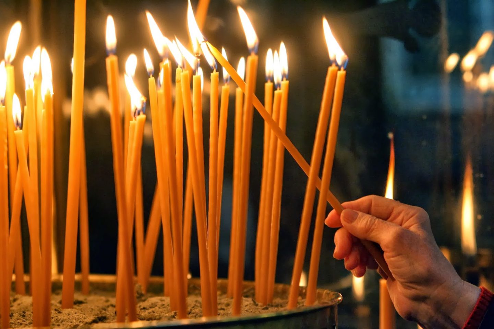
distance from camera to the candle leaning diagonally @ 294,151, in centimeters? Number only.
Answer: 75.0
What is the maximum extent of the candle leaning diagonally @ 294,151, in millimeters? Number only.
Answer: 280
